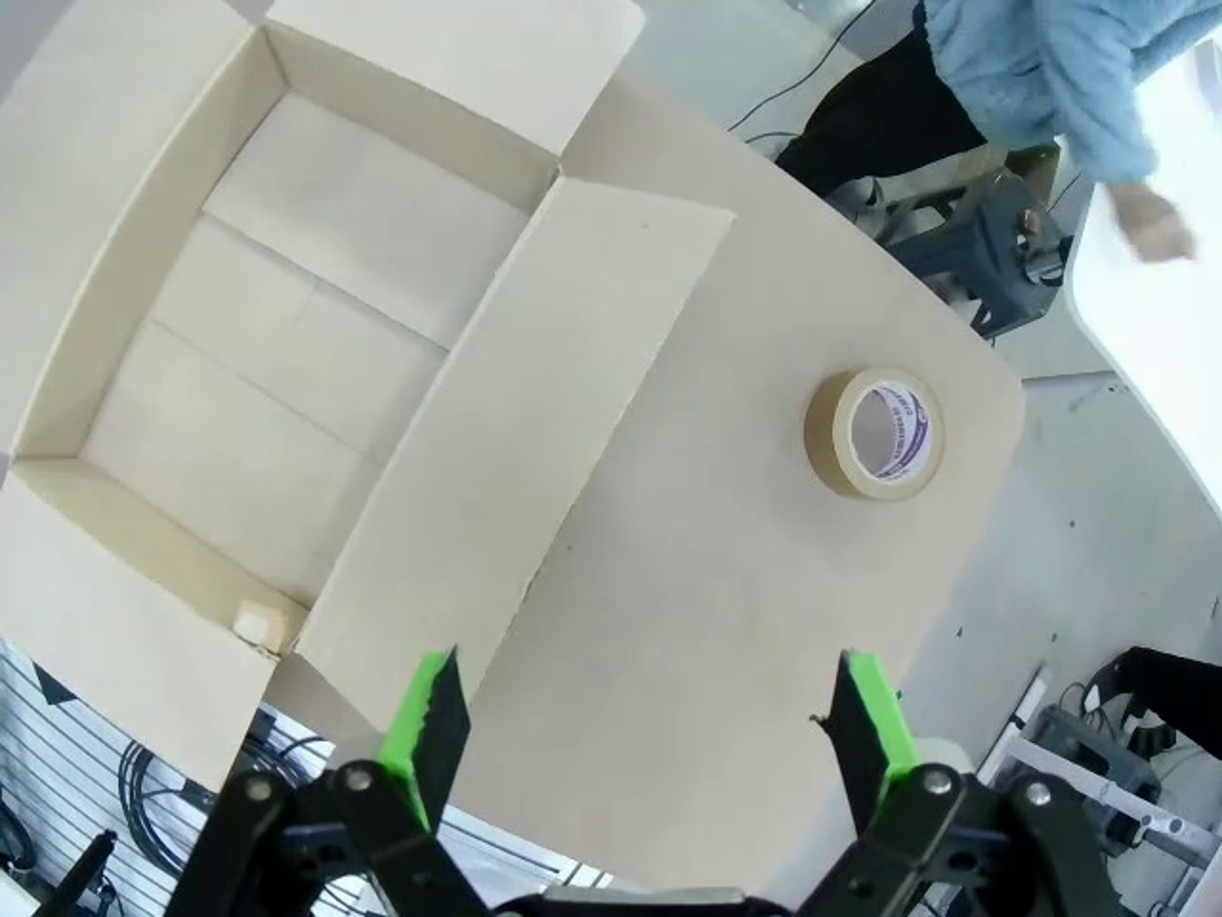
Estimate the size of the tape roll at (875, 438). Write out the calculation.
Physical size ≈ 10.3 cm
Edge pixels: (874, 369), (874, 499)
Size in the image = 499 − 369 = 130 px
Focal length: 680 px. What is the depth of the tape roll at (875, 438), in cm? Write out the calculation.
Depth = focal length × physical size / size in the image = 680 × 10.3 / 130 = 53.9 cm
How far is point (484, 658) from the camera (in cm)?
32.6
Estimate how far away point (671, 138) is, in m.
0.516
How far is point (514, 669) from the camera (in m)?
0.509
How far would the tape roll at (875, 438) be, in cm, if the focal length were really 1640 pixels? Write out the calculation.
Depth = focal length × physical size / size in the image = 1640 × 10.3 / 130 = 129.9 cm
